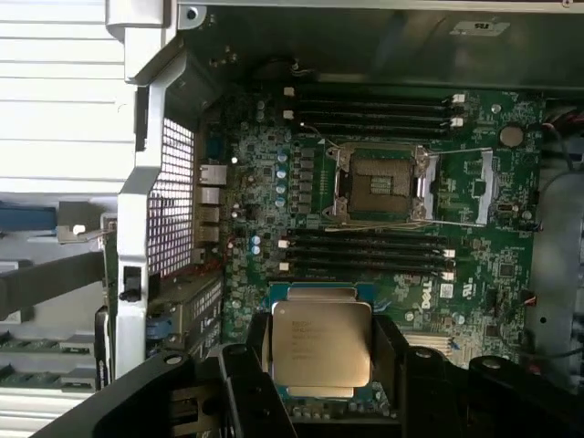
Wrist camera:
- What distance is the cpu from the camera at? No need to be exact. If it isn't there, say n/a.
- The range from the camera to the cpu is 13 centimeters.
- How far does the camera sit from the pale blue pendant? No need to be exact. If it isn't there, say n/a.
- n/a
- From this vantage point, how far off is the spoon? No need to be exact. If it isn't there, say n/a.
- n/a
